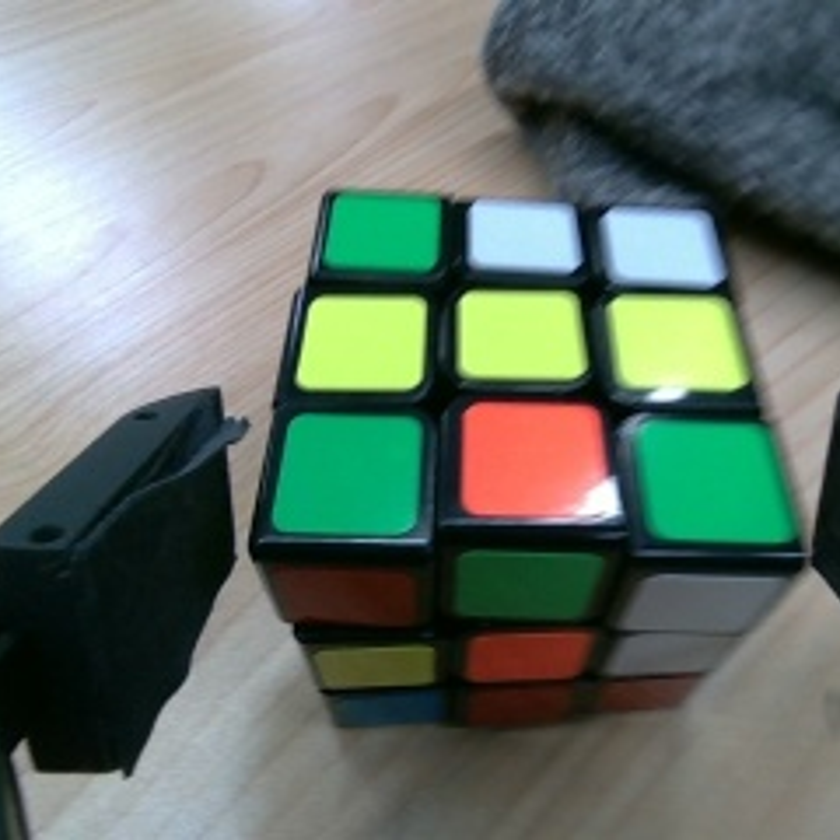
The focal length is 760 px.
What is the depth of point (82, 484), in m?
0.073
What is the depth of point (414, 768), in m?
0.114
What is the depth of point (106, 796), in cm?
11.2
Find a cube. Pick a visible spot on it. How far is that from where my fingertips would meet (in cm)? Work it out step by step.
Where the fingertips would meet: at (512, 470), depth ≈ 11.4 cm
Cube: at (519, 435), depth ≈ 7.5 cm
Forward = object depth − fingertip depth = 7.5 − 11.4 = -3.9 cm
Right of the fingertips ≈ -0.2 cm
Down from the fingertips ≈ -0.6 cm
Distance = √(forward² + right² + down²) = √((-3.9)² + (-0.2)² + (-0.6)²) = 4.0 cm
